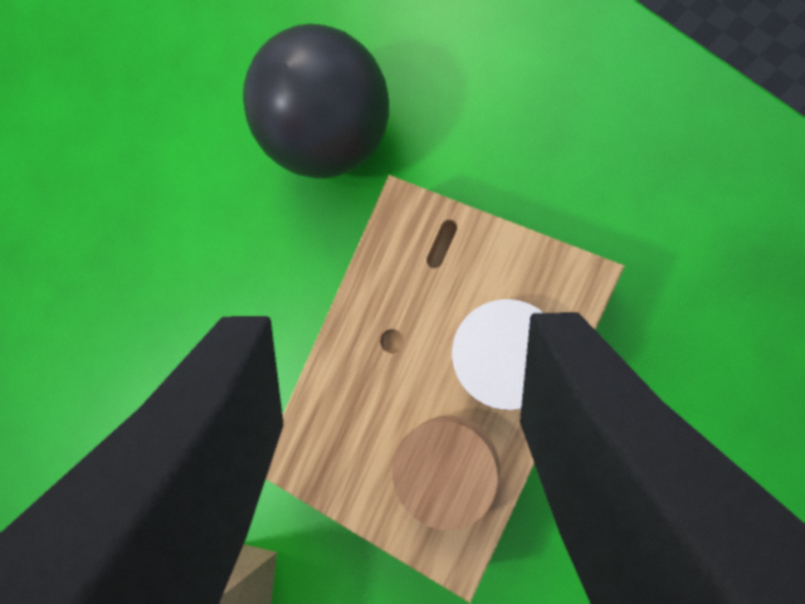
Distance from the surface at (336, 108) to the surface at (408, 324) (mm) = 93 mm
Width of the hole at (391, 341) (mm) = 10 mm
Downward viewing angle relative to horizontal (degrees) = 75°
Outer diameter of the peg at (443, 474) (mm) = 40 mm
